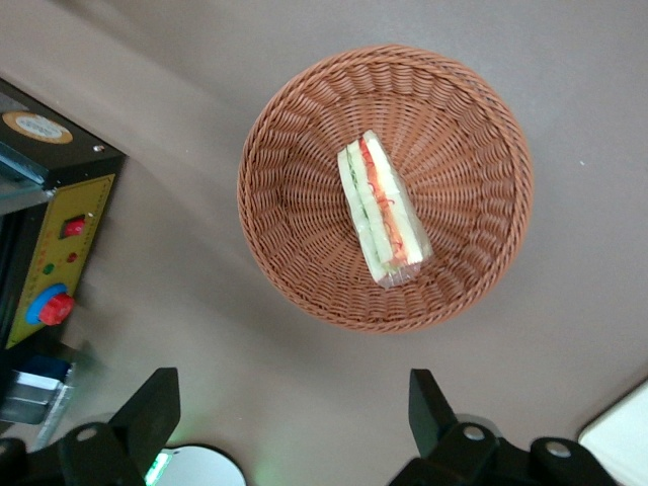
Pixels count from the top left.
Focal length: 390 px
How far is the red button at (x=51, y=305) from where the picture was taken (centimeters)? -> approximately 47.3 cm
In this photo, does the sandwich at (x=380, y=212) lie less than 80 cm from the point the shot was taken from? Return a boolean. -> true
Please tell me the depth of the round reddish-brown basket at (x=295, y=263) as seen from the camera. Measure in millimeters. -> approximately 461 mm
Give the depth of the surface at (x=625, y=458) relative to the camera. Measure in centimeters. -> approximately 51.0 cm
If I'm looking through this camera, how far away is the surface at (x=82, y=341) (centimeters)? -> approximately 59.2 cm
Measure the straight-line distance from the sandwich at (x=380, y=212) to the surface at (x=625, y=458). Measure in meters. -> approximately 0.482 m
